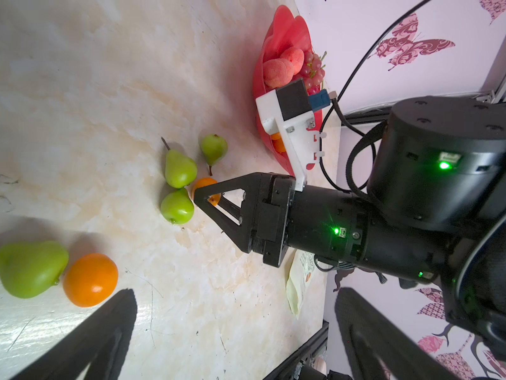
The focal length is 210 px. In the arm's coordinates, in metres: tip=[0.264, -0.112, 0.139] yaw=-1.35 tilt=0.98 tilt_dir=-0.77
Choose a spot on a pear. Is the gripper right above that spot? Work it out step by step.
Pear: pixel (181, 168)
Spot straight below the gripper: (108, 248)
Error right in the image ~ 0.053 m
Error up in the image ~ 0.063 m
Image right, in the arm's axes = (cos(yaw), sin(yaw)) = (cos(-1.35), sin(-1.35)) = (0.219, -0.976)
Image up, in the arm's axes = (-sin(yaw), cos(yaw)) = (0.976, 0.219)
Move = error right * image right + error up * image up = 0.053 * (0.219, -0.976) + 0.063 * (0.976, 0.219) = (0.073, -0.038) m
Target = tip + move = (0.264, -0.112) + (0.073, -0.038) = (0.337, -0.150) m
Distance to move = sqrt(0.073**2 + (-0.038)**2) = 0.082 m
Lined up (within 0.02 m)? 0.082 >= 0.02, so no
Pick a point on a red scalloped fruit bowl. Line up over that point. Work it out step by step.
Red scalloped fruit bowl: pixel (288, 30)
Spot straight below the gripper: (108, 248)
Error right in the image ~ 0.250 m
Error up in the image ~ 0.281 m
Image right, in the arm's axes = (cos(yaw), sin(yaw)) = (cos(-1.35), sin(-1.35)) = (0.219, -0.976)
Image up, in the arm's axes = (-sin(yaw), cos(yaw)) = (0.976, 0.219)
Move = error right * image right + error up * image up = 0.250 * (0.219, -0.976) + 0.281 * (0.976, 0.219) = (0.329, -0.182) m
Target = tip + move = (0.264, -0.112) + (0.329, -0.182) = (0.593, -0.294) m
Distance to move = sqrt(0.329**2 + (-0.182)**2) = 0.376 m
Lined up to begin with (within 0.02 m)? 0.376 >= 0.02, so no
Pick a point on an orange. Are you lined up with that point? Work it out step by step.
Orange: pixel (90, 279)
Spot straight below the gripper: (108, 248)
Error right in the image ~ -0.022 m
Error up in the image ~ -0.009 m
Image right, in the arm's axes = (cos(yaw), sin(yaw)) = (cos(-1.35), sin(-1.35)) = (0.219, -0.976)
Image up, in the arm's axes = (-sin(yaw), cos(yaw)) = (0.976, 0.219)
Move = error right * image right + error up * image up = -0.022 * (0.219, -0.976) + (-0.009) * (0.976, 0.219) = (-0.014, 0.020) m
Target = tip + move = (0.264, -0.112) + (-0.014, 0.020) = (0.250, -0.092) m
Distance to move = sqrt((-0.014)**2 + 0.020**2) = 0.024 m
Lined up (within 0.02 m)? 0.024 >= 0.02, so no
